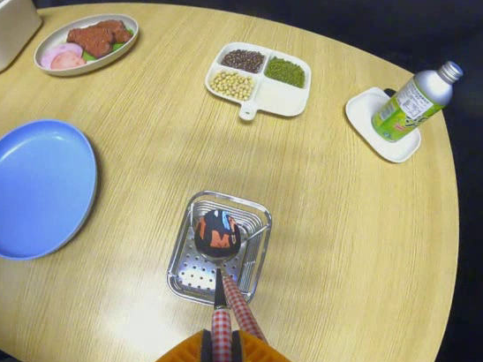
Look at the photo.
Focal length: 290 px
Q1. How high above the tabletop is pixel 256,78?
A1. Approximately 0.7 in.

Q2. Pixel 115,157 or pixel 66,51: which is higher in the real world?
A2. Pixel 66,51.

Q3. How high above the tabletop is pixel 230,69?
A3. Approximately 0.7 in.

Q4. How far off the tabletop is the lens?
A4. Approximately 13.1 in.

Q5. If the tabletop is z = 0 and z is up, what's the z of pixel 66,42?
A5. Approximately 0.7 in.

